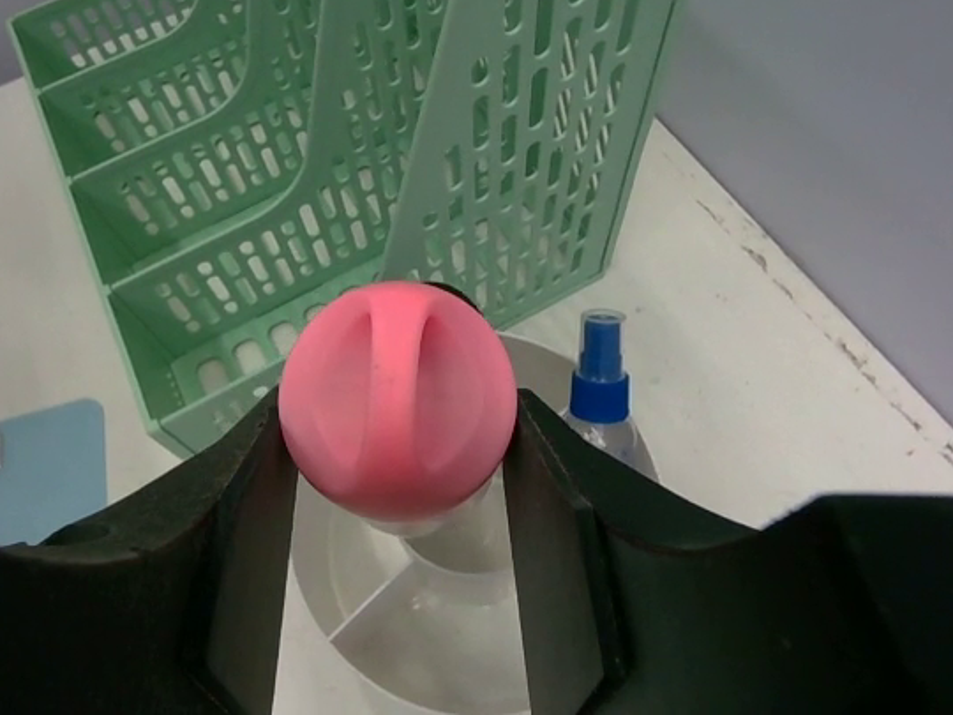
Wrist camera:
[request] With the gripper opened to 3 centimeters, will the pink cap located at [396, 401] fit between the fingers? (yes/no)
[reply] no
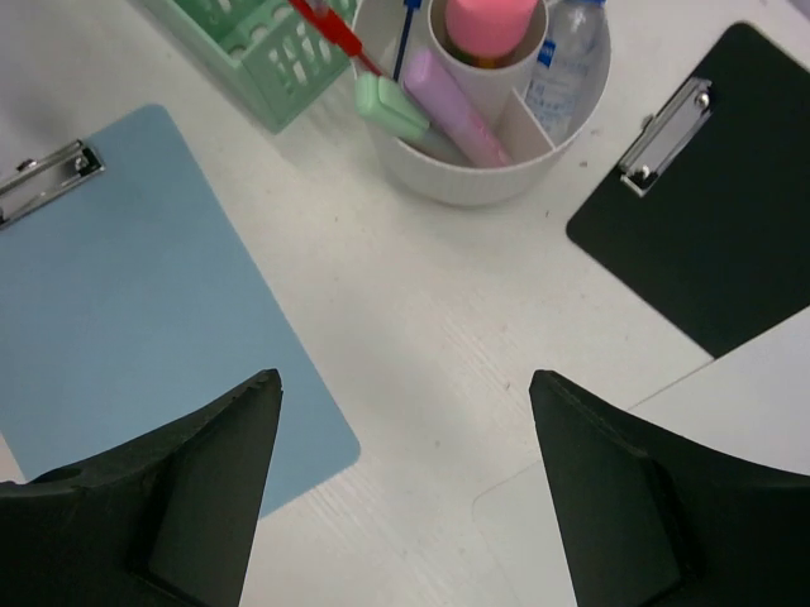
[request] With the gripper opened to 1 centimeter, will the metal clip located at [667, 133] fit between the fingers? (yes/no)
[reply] no
